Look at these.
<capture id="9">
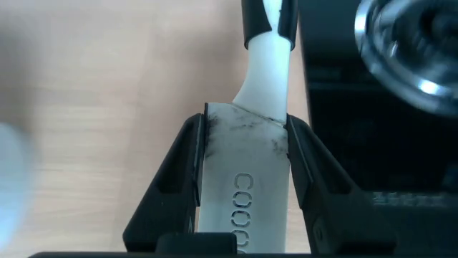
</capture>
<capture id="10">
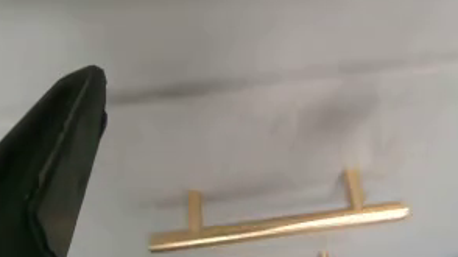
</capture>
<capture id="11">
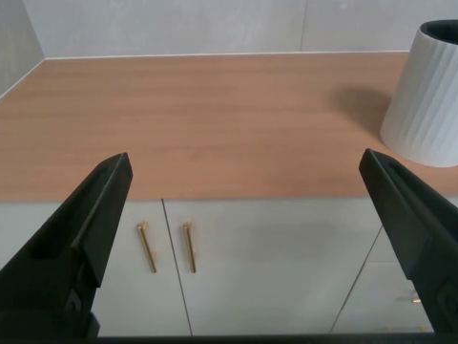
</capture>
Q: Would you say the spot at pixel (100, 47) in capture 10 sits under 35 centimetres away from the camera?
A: yes
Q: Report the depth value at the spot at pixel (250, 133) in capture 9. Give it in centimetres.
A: It's 12.5 centimetres away.
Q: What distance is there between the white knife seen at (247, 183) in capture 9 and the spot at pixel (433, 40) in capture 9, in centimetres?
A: Straight line: 33.4 centimetres.
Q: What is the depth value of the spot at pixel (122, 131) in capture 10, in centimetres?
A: It's about 22.2 centimetres away.
